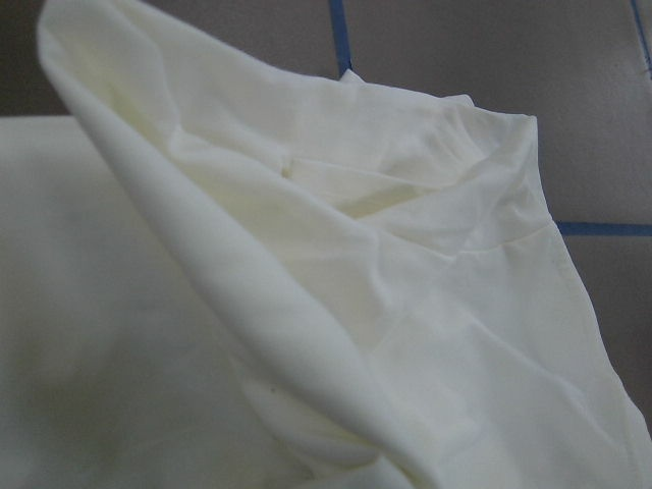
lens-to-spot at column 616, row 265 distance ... 36.1 cm
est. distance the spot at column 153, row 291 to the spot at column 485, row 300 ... 17.9 cm
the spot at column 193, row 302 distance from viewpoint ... 17.9 cm
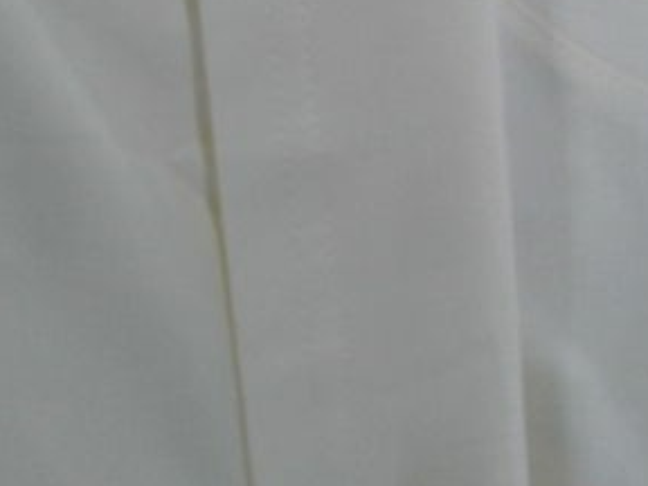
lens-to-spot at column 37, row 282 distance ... 19.2 cm
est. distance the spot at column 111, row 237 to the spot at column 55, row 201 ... 1.2 cm
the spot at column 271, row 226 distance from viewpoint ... 19.6 cm
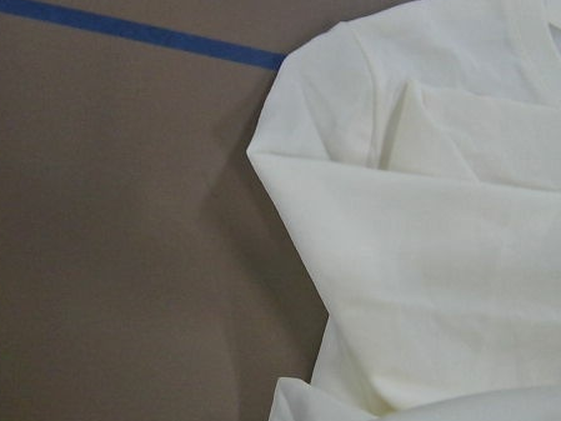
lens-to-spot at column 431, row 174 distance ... 31.9 cm
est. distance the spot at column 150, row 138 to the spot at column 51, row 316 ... 10.1 cm
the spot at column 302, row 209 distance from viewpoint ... 28.9 cm
